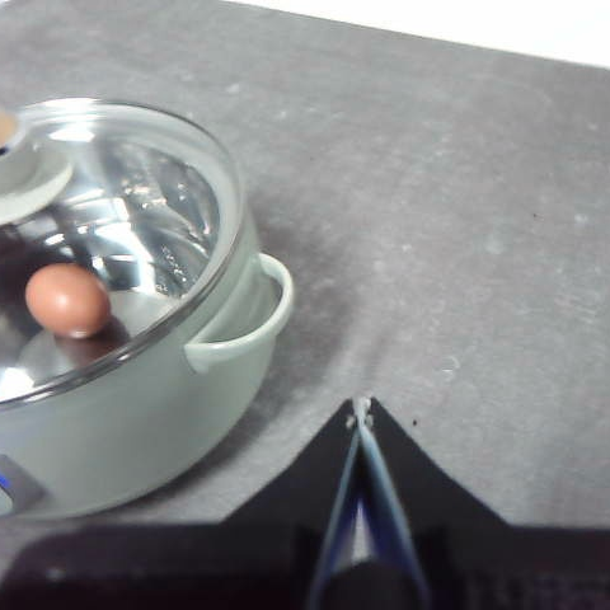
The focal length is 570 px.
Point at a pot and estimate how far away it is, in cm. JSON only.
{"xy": [66, 426], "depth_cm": 26.7}
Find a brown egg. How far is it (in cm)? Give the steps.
Position in the image: (66, 298)
Endpoints: (67, 263), (67, 336)
Apparent span = 336 - 263 = 73 px
True span ≈ 4.6 cm
Depth = focal length × true span / apparent span = 570 × 4.6 / 73 = 35.9 cm
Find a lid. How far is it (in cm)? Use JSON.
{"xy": [123, 191], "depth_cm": 40.3}
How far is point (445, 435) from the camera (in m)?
0.38
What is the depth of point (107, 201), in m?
0.41
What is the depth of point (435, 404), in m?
0.39
